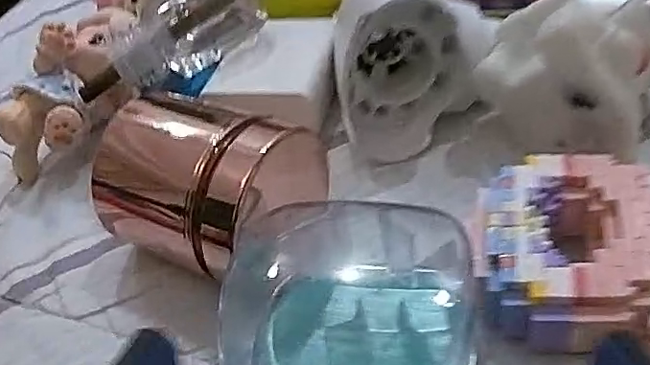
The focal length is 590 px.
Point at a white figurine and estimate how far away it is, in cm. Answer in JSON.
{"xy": [571, 67], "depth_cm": 15.2}
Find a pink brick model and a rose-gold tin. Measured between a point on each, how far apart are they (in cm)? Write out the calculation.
Pink brick model: pixel (582, 253), depth ≈ 13.4 cm
Rose-gold tin: pixel (182, 171), depth ≈ 13.6 cm
Difference in the image plane ≈ 9.7 cm
Depth difference = 13.6 - 13.4 = 0.2 cm
Distance = √(difference in the image plane² + depth difference²) = √(9.7² + 0.2²) = 9.7 cm
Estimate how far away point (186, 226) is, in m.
0.136
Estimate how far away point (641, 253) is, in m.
0.125
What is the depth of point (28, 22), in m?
0.291
